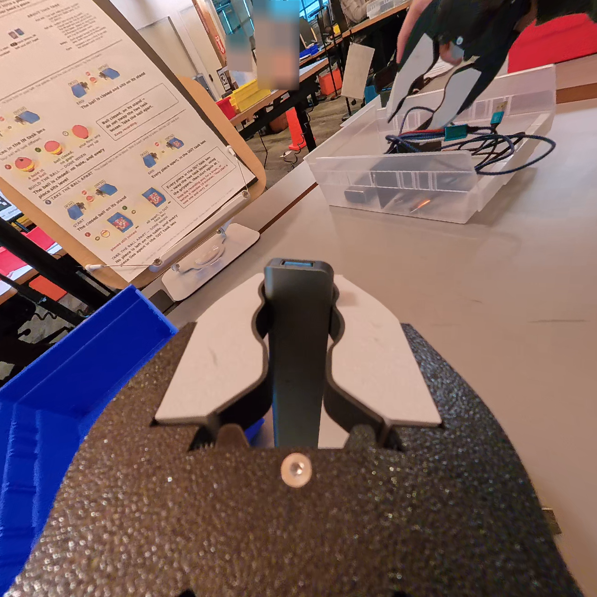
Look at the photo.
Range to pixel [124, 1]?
About 4987 mm

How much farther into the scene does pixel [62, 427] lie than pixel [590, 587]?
About 211 mm

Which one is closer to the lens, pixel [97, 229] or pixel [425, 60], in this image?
Pixel [425, 60]

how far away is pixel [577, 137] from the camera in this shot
About 365 mm

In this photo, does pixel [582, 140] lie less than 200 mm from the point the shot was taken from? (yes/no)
No

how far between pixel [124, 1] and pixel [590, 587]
About 8570 mm

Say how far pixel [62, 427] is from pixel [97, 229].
About 281 mm

